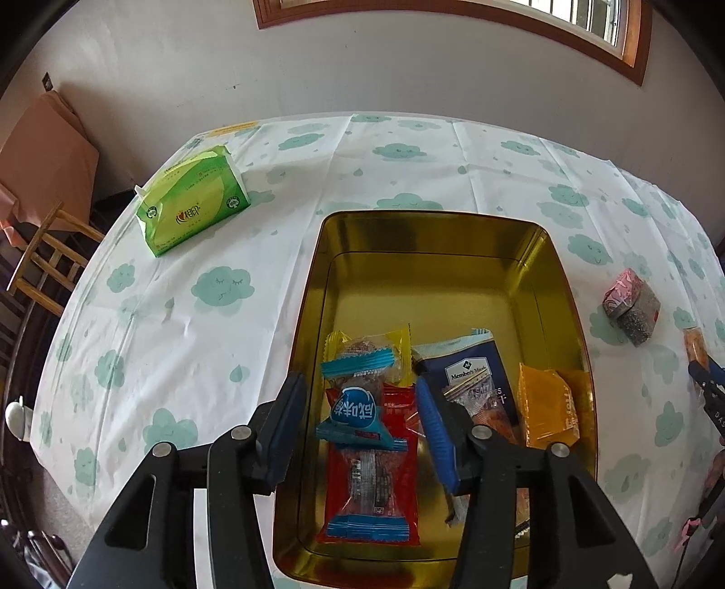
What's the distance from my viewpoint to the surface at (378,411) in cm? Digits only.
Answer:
13.8
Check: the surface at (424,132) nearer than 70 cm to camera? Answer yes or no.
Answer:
yes
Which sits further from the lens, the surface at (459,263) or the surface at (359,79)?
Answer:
surface at (359,79)
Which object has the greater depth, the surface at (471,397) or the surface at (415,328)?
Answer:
surface at (415,328)
